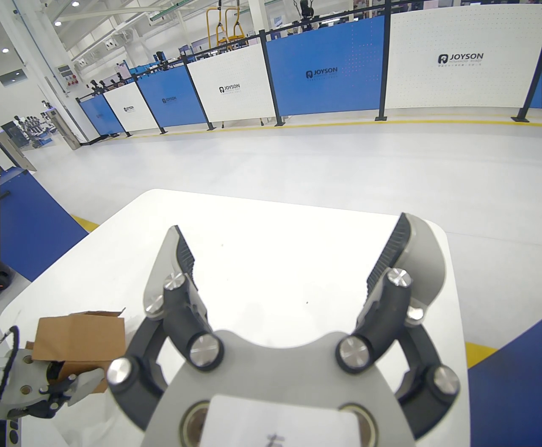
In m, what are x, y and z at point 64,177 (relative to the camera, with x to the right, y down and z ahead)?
(-4.293, -0.709, 3.771)

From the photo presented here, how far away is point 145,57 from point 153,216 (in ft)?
19.652

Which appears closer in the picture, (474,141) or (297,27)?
(474,141)

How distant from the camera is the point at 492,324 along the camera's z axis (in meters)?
0.820

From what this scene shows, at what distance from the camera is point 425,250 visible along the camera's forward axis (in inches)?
2.98

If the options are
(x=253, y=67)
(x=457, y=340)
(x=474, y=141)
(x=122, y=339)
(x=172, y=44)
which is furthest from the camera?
(x=172, y=44)

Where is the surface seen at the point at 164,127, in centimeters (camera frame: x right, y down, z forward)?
(-262.7, -202.8, 468.1)

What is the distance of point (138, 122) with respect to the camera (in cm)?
470.4

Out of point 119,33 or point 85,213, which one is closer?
point 85,213

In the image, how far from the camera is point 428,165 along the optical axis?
5.773ft

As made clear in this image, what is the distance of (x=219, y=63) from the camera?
123.23 inches

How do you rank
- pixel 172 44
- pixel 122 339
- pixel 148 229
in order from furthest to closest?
pixel 172 44 > pixel 148 229 > pixel 122 339

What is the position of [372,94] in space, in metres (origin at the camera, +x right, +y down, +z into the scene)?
(1.197, -1.469, 2.493)

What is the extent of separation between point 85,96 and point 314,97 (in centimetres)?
588.0

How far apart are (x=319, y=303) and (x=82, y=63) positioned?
812.3 centimetres

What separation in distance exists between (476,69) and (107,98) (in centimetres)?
674.2

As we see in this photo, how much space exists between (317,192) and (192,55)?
128.95 inches

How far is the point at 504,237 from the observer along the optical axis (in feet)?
3.679

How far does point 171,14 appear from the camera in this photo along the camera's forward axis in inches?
148.47

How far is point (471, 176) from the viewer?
1544mm

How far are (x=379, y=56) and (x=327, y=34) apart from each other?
64.5cm

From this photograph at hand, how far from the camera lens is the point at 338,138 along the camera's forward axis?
2561 millimetres

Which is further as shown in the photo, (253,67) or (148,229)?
(253,67)
